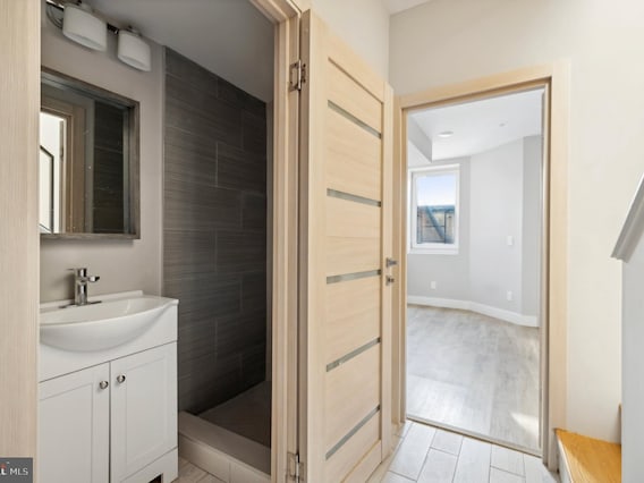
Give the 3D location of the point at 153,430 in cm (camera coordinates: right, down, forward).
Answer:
(-78, 88, 153)

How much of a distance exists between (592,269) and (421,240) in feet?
14.4

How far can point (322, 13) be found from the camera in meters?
1.46

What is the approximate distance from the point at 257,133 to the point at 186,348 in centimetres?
169

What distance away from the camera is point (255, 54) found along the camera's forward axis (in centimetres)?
206

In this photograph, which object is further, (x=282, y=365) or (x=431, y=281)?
(x=431, y=281)

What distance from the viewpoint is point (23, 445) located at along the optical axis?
571mm

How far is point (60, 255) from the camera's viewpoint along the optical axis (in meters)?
1.55

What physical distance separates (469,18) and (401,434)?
98.5 inches

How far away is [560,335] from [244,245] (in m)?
2.06

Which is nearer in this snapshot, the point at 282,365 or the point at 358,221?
the point at 282,365

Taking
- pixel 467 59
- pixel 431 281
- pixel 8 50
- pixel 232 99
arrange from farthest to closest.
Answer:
pixel 431 281, pixel 232 99, pixel 467 59, pixel 8 50

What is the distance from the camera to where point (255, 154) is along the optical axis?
2.65 metres

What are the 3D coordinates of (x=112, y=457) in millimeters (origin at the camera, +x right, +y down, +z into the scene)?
(-875, 901, 1375)

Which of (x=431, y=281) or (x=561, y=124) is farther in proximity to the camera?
(x=431, y=281)

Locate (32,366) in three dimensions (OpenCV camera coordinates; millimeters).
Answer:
(-513, 221, 580)

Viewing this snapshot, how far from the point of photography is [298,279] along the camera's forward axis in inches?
51.1

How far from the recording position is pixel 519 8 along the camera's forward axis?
182 cm

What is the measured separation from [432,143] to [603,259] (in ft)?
11.7

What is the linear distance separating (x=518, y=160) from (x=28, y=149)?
5.51 m

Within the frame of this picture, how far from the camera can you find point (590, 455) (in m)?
1.55

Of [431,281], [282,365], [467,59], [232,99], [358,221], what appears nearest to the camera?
[282,365]

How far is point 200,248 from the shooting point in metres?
2.21
